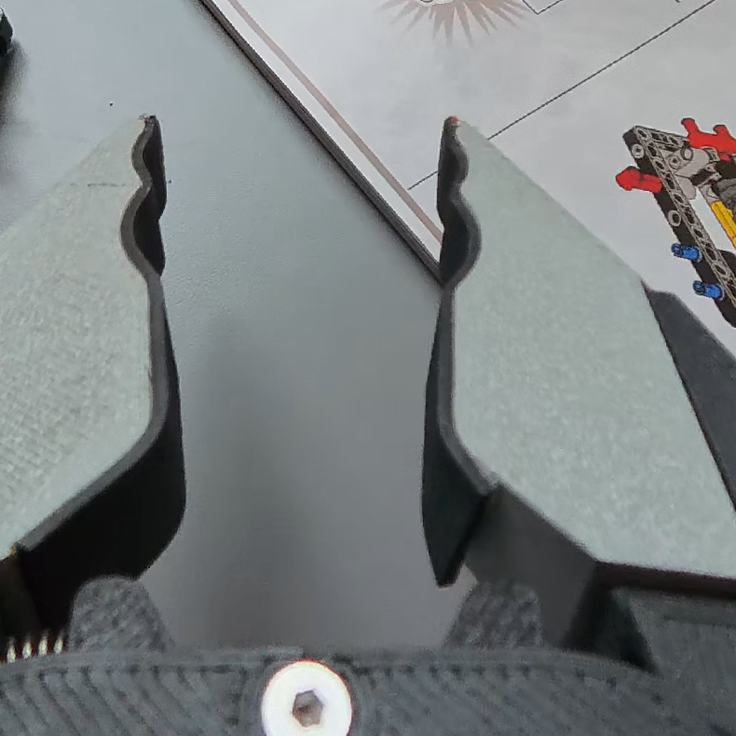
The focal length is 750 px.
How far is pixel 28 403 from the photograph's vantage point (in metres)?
0.076

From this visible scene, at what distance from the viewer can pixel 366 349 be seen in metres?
0.178

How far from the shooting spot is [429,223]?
18.4 centimetres

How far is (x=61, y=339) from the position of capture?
0.272ft

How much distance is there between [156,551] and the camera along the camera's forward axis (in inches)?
3.17
